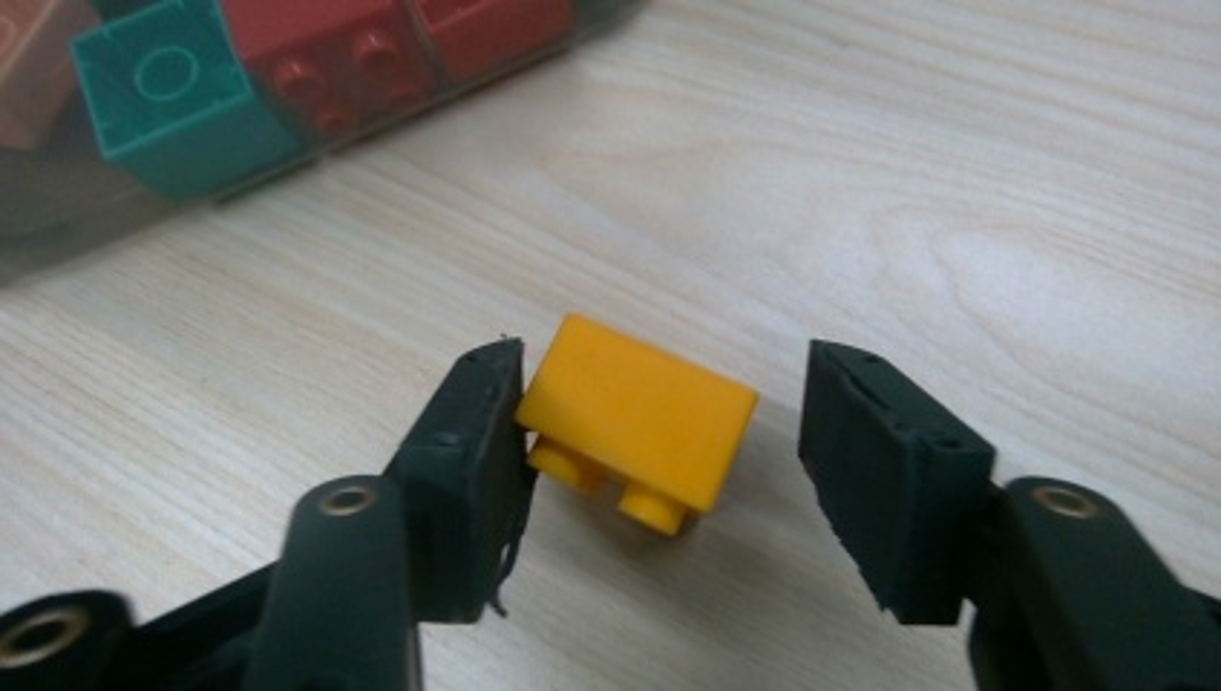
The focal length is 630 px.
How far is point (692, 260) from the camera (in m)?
0.13
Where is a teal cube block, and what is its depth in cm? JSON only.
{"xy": [188, 128], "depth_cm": 12.5}
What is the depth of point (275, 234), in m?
0.14
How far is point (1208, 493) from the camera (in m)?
0.11
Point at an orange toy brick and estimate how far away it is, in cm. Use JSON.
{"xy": [637, 418], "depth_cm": 8.3}
